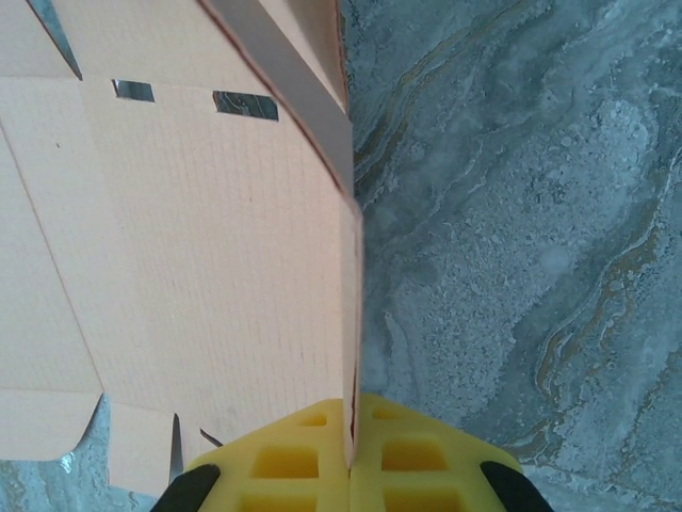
Operator: Please estimate how far the blank near (192, 235) lies from the surface at (191, 222).
Robot: 0.5cm
Operator: Give me the depth of the blank near (192, 235).
A: 17.0cm B: 32.7cm
Robot: A
Operator: What depth does the camera see the surface at (191, 222) at?
A: 12.0cm B: 6.0cm C: 16.9cm D: 8.5cm
Robot: C
Operator: Which is the closer of the two, the surface at (552, 153) or the surface at (654, 456)?
A: the surface at (654, 456) B: the surface at (552, 153)
Robot: B
Operator: Between the surface at (552, 153) and the surface at (504, 195), how far is it?
Robot: 2.4cm
Operator: Which sits further from the lens, the surface at (196, 126) or the surface at (393, 430)?
A: the surface at (196, 126) B: the surface at (393, 430)
Robot: A
Operator: Please report the distance between the lens and the surface at (548, 182).
A: 16.6cm B: 11.3cm
Robot: A
